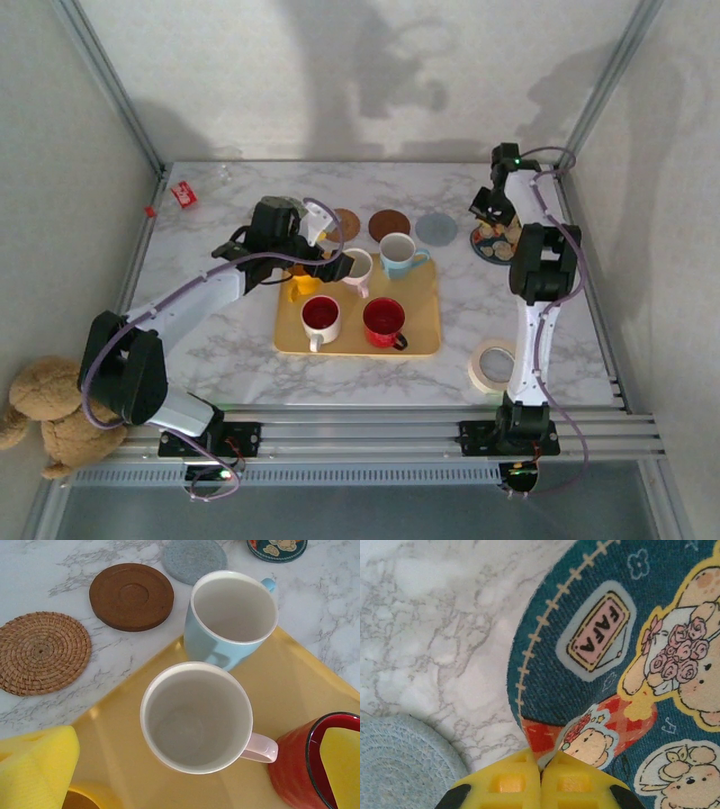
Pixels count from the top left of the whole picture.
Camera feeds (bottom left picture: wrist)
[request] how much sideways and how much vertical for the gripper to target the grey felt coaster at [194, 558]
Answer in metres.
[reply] Left by 0.011 m, then up by 0.032 m
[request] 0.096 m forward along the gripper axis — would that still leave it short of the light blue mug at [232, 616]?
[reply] Yes
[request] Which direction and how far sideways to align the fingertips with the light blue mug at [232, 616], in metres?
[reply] Right by 0.036 m
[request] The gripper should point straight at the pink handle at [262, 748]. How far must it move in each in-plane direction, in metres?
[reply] Right by 0.048 m, then down by 0.074 m
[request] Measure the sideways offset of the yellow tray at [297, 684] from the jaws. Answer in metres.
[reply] Right by 0.127 m
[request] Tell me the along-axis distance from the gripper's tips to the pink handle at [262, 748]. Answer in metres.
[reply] 0.062 m
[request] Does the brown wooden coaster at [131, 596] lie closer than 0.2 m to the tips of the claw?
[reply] No
